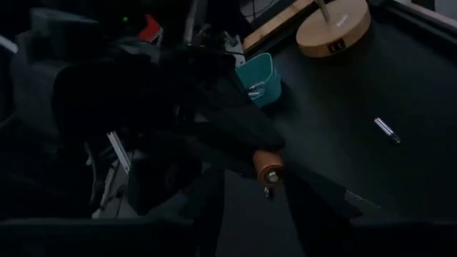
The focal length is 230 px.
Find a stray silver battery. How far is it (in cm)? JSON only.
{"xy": [381, 124], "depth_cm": 30.1}
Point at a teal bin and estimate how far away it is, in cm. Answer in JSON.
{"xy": [258, 73], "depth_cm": 51.6}
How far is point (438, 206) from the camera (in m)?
0.228
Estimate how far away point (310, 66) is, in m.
0.468
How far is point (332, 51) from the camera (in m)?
0.438
